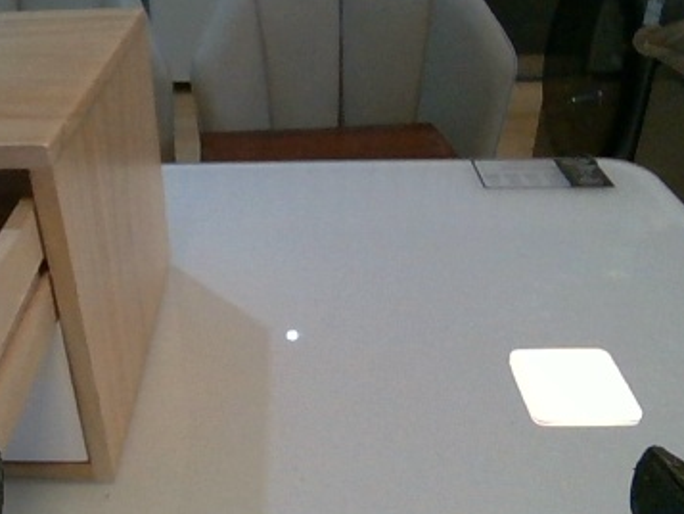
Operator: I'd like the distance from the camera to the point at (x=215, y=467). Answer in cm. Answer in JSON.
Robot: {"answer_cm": 46.0}
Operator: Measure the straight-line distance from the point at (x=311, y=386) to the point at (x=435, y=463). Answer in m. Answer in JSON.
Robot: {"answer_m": 0.104}
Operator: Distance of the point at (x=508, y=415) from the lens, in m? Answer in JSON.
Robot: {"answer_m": 0.524}
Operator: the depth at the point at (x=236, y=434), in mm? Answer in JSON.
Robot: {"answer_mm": 485}
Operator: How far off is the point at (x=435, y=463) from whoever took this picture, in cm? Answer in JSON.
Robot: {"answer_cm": 47.9}
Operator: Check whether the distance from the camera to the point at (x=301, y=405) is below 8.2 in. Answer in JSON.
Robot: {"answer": false}
